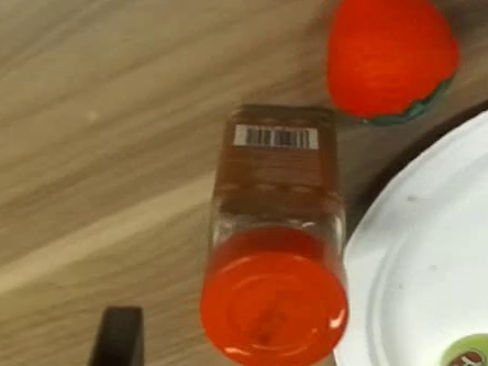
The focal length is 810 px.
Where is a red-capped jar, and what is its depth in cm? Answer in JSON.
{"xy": [272, 290], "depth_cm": 22.8}
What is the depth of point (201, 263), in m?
0.357
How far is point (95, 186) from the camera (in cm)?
34.2
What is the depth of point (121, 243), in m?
0.355
